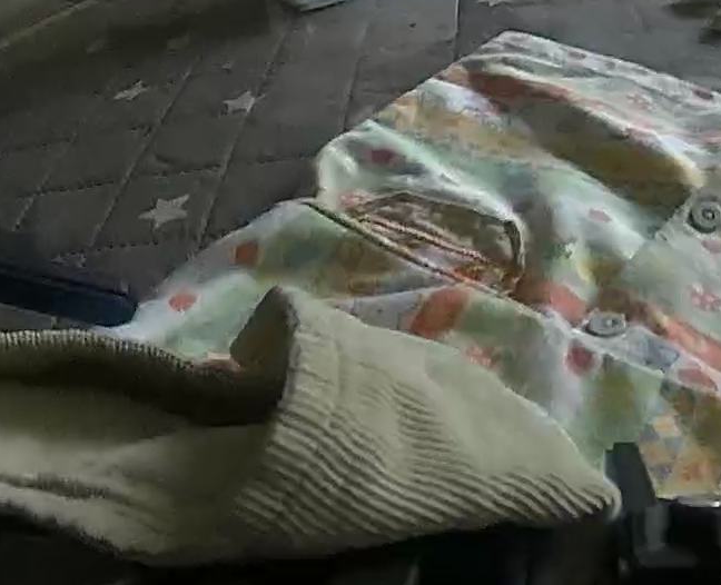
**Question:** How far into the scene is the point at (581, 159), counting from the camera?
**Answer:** Looking through the camera, the point at (581, 159) is about 0.339 m away.

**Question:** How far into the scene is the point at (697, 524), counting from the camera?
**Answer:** Looking through the camera, the point at (697, 524) is about 0.089 m away.

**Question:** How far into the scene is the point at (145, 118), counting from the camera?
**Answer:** Looking through the camera, the point at (145, 118) is about 0.443 m away.

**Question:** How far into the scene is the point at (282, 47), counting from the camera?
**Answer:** Looking through the camera, the point at (282, 47) is about 0.489 m away.

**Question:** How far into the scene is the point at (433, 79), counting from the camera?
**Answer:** Looking through the camera, the point at (433, 79) is about 0.400 m away.

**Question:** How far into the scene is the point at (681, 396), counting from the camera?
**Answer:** Looking through the camera, the point at (681, 396) is about 0.224 m away.

